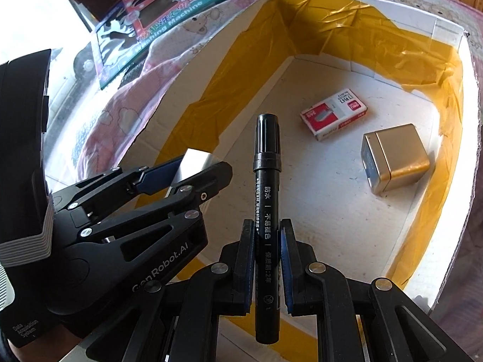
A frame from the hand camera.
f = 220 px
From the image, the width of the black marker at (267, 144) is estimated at 11 mm.
